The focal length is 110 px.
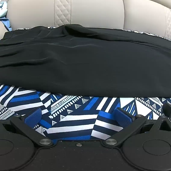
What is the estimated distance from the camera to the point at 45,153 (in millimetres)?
49

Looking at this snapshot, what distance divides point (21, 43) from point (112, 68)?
0.250 meters

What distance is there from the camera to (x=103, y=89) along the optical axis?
0.553 ft

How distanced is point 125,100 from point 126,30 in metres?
0.519

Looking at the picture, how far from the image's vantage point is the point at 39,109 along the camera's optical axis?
128 mm

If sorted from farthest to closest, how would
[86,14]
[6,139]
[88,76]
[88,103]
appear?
1. [86,14]
2. [88,76]
3. [88,103]
4. [6,139]

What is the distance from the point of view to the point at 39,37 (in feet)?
0.928

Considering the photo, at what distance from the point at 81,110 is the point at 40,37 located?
24.8 centimetres

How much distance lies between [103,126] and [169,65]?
0.232 m

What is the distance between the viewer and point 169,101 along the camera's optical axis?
0.546ft

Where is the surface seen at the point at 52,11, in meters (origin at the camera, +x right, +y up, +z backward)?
(-0.156, 0.362, -0.444)

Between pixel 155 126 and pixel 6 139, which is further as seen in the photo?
pixel 155 126

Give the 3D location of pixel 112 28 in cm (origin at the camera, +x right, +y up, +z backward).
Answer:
(14.7, 29.7, -52.8)

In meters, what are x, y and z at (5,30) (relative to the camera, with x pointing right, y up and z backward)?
(-0.409, 0.284, -0.416)

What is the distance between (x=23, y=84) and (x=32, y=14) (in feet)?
1.599

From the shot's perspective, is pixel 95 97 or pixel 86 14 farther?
pixel 86 14

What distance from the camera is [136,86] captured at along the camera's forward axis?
176 mm

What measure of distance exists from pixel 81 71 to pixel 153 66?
0.521 feet

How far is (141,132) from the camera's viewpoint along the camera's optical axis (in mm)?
84

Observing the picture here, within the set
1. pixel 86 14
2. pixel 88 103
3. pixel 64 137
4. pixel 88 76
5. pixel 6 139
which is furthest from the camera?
pixel 86 14

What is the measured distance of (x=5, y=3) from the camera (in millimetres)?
422

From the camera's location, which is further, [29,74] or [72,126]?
[29,74]

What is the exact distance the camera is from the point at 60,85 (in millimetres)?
167
